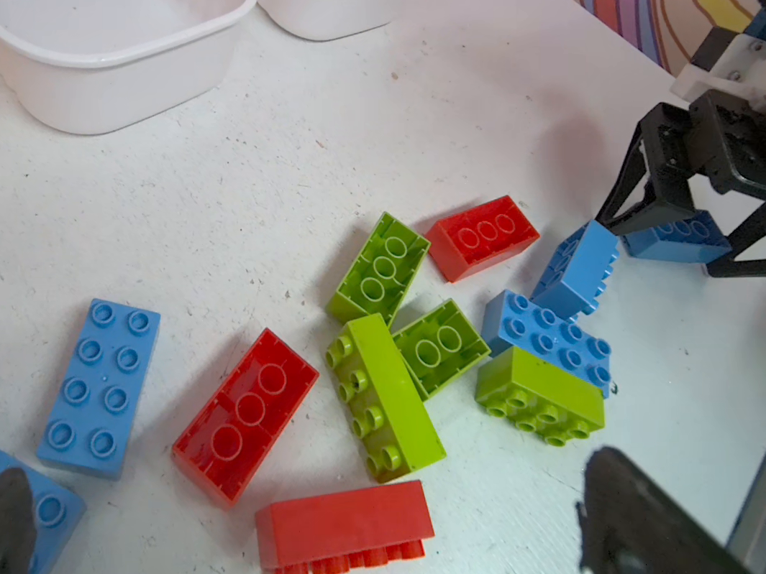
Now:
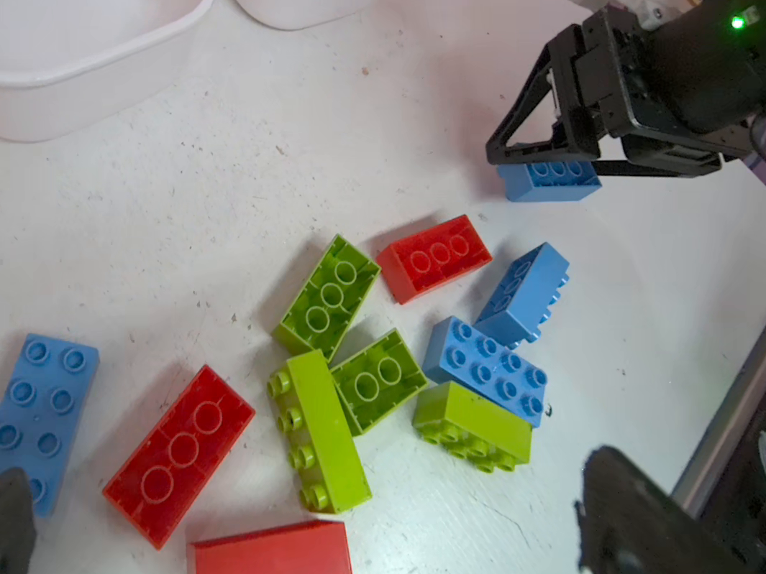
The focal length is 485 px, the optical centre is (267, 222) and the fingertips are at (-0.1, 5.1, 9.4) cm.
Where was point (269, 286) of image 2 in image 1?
[319, 266]
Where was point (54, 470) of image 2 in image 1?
[122, 426]
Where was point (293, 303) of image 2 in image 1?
[345, 277]
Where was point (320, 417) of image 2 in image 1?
[386, 378]
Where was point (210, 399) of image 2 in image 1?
[273, 361]
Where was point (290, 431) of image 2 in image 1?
[354, 397]
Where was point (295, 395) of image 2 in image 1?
[359, 357]
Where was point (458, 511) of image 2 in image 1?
[532, 487]
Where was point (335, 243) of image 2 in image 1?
[383, 221]
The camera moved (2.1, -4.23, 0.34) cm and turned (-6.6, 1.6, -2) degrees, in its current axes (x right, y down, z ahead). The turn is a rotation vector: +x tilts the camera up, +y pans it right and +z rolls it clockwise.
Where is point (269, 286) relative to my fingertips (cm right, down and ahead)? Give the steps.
In image 1: (319, 266)
Lens distortion: small
Without the rotation = (319, 266) rotated by (6.6, -1.6, 2) degrees = (305, 212)
Disparity in y = 212 - 286 = -74 px
Pixels from centre = 212 - 222 = -10 px
Depth = (focal length × move down - pixels from centre × move ahead) / disparity = (485 × (-4.23) - (-10) × 0.34) / (-74) = (-2051.55 - (-3.4)) / (-74) = -2048.15 / (-74) = 27.7 cm
Right of the camera ≈ 0.1 cm
Down from the camera ≈ 3.4 cm
Offset = (right, down, depth) - fingertips = (0.1, 3.4, 27.7) - (-0.1, 5.1, 9.4) = (0.2, -1.7, 18.3) cm
Between the fingers? no
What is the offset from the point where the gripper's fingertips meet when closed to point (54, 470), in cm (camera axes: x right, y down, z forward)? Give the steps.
In image 1: (122, 426)
Lens distortion: small
Without the rotation = (122, 426) rotated by (6.6, -1.6, 2) degrees = (107, 359)
Disparity in y = 359 - 470 = -111 px
Pixels from centre = 359 - 222 = 137 px
Depth = (focal length × move down - pixels from centre × move ahead) / disparity = (485 × (-4.23) - 137 × 0.34) / (-111) = (-2051.55 - 46.58) / (-111) = -2098.13 / (-111) = 18.9 cm
Right of the camera ≈ -8.3 cm
Down from the camera ≈ 9.1 cm
Offset = (right, down, depth) - fingertips = (-8.3, 9.1, 18.9) - (-0.1, 5.1, 9.4) = (-8.2, 4.0, 9.5) cm
Between the fingers? no
